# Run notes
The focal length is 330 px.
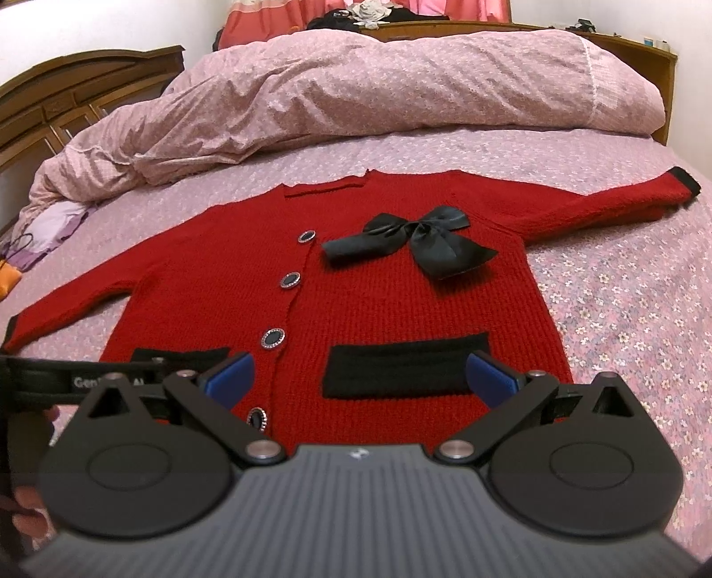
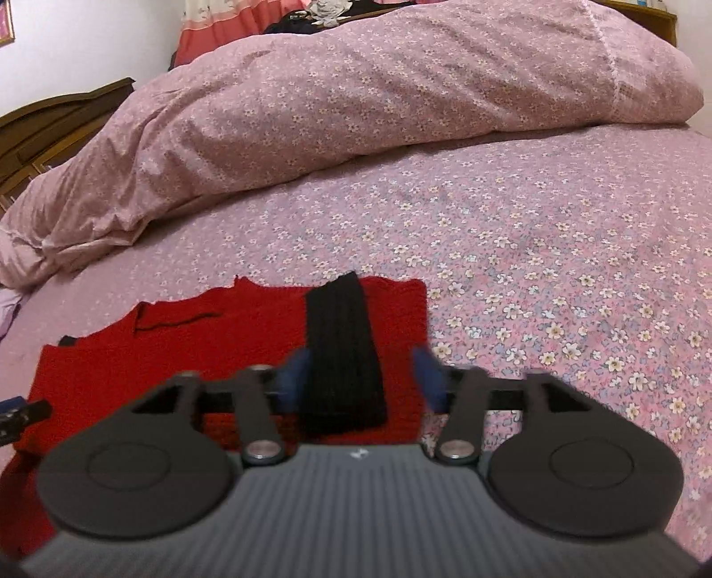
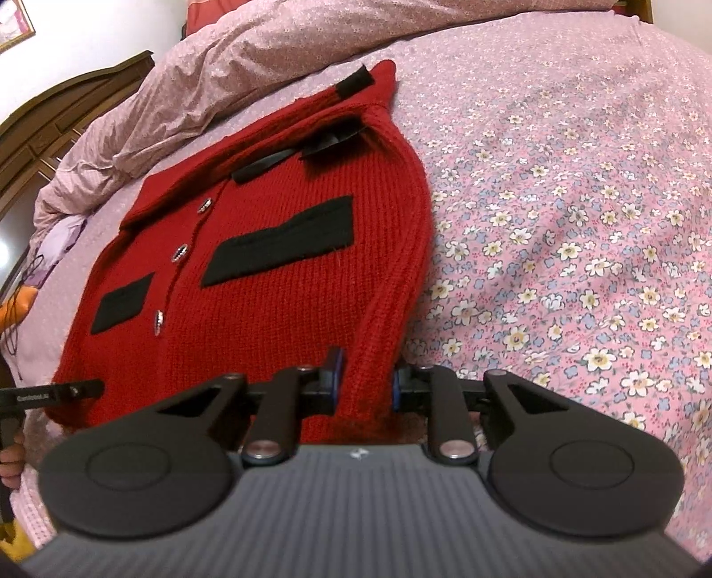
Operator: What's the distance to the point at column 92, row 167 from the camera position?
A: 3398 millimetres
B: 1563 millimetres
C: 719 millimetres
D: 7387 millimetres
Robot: C
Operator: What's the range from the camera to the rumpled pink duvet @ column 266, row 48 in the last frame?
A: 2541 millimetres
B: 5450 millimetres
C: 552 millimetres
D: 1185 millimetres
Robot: C
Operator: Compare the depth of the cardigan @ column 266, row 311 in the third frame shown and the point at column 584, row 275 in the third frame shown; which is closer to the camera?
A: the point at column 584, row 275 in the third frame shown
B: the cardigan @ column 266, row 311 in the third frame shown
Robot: A
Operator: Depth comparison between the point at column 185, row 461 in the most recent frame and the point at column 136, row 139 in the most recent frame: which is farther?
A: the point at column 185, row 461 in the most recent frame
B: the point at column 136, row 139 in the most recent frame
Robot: B
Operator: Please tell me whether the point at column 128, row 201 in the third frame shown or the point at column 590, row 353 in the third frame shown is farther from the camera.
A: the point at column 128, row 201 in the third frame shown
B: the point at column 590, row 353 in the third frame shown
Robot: A
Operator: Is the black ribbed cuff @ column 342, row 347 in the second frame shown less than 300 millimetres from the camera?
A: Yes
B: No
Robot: A
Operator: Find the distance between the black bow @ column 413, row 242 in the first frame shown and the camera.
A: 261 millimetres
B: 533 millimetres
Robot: A
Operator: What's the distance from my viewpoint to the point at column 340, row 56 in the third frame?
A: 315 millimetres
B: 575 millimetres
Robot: B
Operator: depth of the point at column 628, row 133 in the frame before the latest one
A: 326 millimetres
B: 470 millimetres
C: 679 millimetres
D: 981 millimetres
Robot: A
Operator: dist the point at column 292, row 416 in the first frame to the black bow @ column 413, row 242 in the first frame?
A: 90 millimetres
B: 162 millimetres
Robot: B
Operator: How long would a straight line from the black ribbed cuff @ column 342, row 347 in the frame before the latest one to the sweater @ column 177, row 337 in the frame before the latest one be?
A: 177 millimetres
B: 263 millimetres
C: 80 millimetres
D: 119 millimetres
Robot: A
